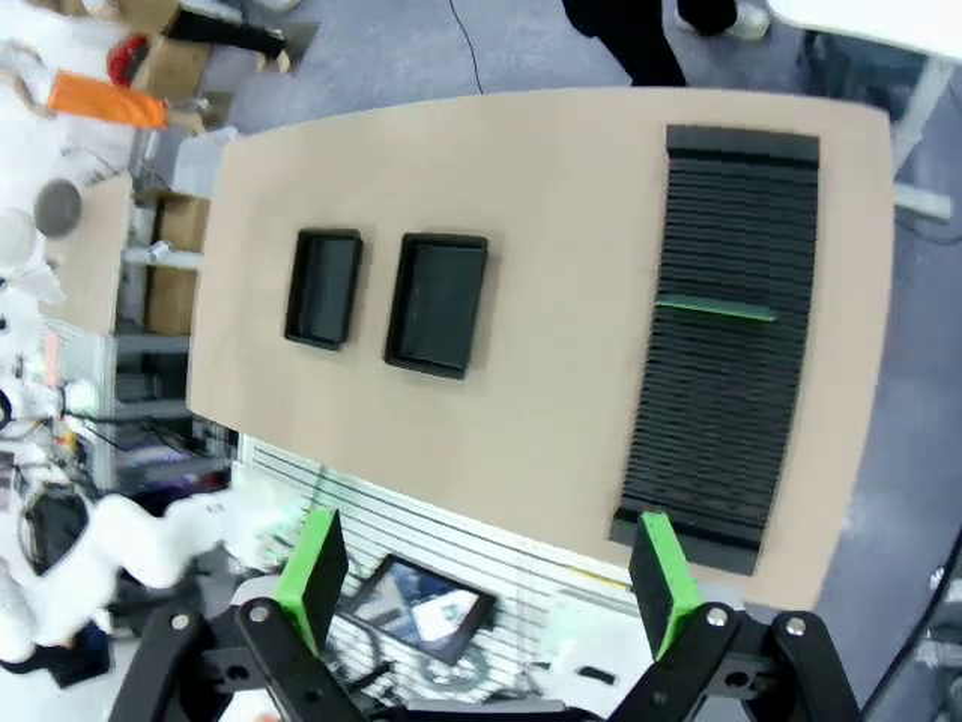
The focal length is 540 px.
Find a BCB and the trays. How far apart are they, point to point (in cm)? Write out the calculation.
BCB: at (716, 310), depth ≈ 54.1 cm
Trays: at (325, 285), depth ≈ 85.5 cm
Offset across the image ≈ 51.7 cm
Depth offset = 85.5 - 54.1 = 31.4 cm
Total distance = √(offset across the image² + depth offset²) = √(51.7² + 31.4²) = 60.5 cm
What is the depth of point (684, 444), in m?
0.573
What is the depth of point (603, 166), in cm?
62.7
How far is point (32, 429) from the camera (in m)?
1.932
